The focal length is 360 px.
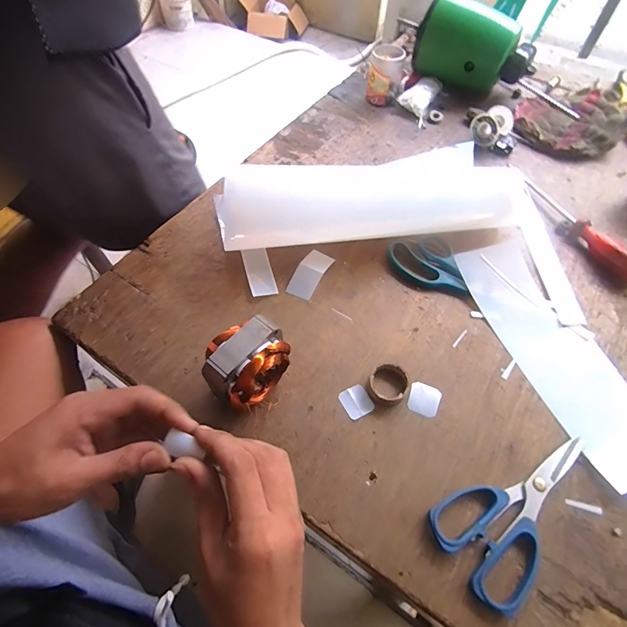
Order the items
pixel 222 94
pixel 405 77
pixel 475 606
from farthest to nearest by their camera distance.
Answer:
pixel 222 94, pixel 405 77, pixel 475 606

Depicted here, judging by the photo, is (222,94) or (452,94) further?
(222,94)

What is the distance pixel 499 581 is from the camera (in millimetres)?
299

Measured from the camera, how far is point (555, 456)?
13.61 inches

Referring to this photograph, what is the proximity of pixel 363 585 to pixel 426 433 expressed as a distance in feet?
1.670

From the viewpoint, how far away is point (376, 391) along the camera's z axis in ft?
1.217

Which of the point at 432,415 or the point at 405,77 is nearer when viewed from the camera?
the point at 432,415

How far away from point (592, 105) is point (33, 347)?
37.36 inches

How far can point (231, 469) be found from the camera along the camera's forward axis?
229 millimetres

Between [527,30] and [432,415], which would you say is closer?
[432,415]

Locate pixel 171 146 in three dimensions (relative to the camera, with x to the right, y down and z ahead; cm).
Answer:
(-20.1, -23.6, 51.1)

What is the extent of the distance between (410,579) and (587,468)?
0.199 metres

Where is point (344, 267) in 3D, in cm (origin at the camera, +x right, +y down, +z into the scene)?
(4.0, -6.0, 47.0)

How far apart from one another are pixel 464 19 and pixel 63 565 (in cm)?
95.2

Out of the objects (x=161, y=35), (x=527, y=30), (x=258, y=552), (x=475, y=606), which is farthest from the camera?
(x=161, y=35)

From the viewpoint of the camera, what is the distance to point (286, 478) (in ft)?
0.837

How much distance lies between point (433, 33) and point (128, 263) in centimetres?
64.8

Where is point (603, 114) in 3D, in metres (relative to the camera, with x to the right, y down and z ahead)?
(0.501, -0.344, 0.625)

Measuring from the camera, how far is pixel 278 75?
2012 millimetres

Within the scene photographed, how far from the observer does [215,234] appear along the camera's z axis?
19.58 inches

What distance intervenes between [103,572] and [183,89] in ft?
7.064

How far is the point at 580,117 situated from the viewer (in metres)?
0.636

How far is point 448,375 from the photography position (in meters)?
0.395
